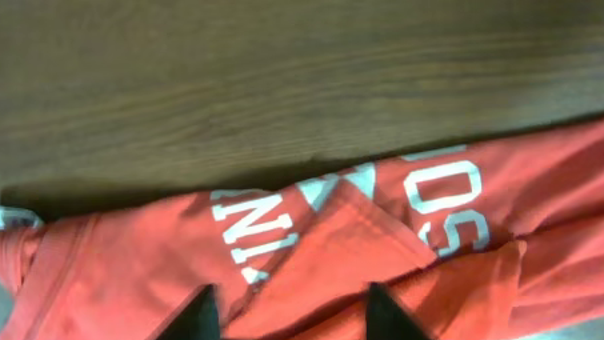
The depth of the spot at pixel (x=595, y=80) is 12.0 inches.
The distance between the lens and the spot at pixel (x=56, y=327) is 9.6 inches.
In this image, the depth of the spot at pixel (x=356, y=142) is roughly 11.1 inches.
